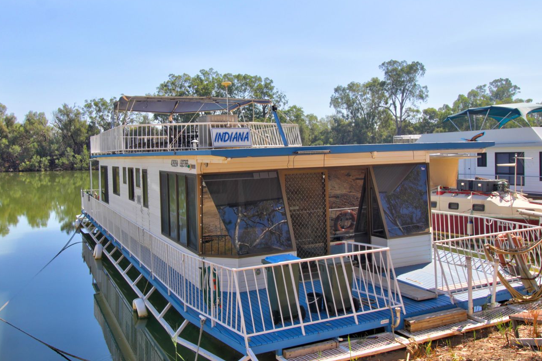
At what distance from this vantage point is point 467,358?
5.05m

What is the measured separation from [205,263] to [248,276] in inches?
36.8

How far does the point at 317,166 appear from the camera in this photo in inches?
281

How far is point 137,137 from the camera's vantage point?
10.9 metres

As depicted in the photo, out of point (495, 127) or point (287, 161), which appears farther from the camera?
point (495, 127)

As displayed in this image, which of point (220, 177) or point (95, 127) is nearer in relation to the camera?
point (220, 177)

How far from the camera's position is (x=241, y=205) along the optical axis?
662 cm

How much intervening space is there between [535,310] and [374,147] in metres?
3.02

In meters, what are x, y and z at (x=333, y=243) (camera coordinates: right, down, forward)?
(1.06, 1.08, 7.47)

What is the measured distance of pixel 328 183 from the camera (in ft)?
24.1

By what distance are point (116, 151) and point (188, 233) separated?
17.8ft

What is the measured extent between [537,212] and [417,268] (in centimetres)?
782

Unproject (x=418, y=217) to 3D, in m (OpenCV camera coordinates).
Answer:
(2.63, 0.66, 7.79)

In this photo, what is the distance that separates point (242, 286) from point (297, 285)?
1463mm

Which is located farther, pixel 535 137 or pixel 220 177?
pixel 535 137

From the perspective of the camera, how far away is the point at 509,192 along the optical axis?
1481 cm

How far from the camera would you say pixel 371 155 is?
7.21 metres

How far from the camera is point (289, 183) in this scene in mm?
7048

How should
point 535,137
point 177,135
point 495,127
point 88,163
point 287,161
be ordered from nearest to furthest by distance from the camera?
point 287,161
point 177,135
point 535,137
point 495,127
point 88,163

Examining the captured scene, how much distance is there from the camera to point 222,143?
26.4 feet

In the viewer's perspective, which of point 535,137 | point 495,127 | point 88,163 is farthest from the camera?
point 88,163

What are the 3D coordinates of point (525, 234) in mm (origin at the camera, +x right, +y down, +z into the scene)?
(4558, 962, 7897)

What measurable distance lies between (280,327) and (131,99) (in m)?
8.31
